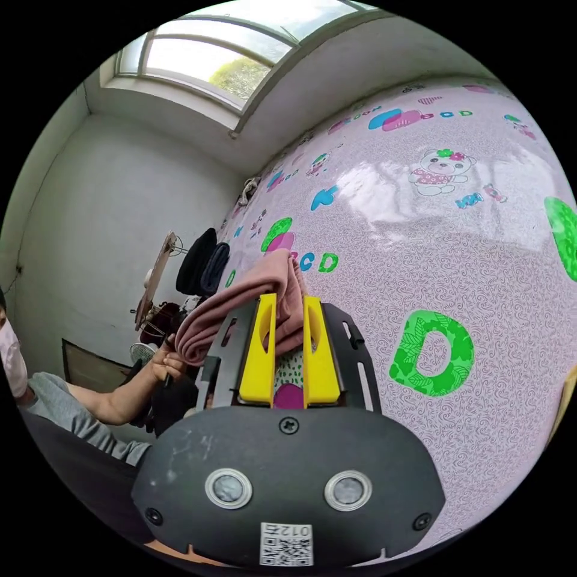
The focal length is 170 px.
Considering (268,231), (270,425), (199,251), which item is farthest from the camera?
(199,251)

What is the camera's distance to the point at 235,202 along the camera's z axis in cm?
167.0

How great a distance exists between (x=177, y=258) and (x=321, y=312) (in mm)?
1759

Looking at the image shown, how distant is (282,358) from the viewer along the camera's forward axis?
11.72 inches

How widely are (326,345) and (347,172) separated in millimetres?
463

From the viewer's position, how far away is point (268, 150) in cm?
115.2

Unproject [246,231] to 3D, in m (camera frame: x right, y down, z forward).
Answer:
(-0.210, -0.321, 0.812)

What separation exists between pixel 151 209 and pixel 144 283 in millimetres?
907

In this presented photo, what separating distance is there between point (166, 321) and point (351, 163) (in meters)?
1.603

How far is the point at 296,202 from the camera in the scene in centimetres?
51.2

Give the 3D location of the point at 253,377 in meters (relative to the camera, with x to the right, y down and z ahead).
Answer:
(-0.014, 0.034, 0.065)

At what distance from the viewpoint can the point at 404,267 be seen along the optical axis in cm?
18.9

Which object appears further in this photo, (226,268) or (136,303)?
(136,303)

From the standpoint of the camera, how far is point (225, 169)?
4.952ft

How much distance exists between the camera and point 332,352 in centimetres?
7.7

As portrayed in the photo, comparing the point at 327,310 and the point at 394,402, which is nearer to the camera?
the point at 327,310

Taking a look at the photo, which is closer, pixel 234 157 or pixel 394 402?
pixel 394 402

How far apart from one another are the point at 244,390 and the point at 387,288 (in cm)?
21.0

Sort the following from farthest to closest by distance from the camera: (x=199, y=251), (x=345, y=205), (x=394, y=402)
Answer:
(x=199, y=251)
(x=345, y=205)
(x=394, y=402)

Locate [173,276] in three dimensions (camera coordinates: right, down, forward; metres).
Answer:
(-1.121, -0.182, 1.429)

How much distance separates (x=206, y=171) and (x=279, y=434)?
2106mm

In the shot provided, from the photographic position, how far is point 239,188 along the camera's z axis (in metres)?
1.663

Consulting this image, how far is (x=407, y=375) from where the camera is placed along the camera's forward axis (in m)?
0.145
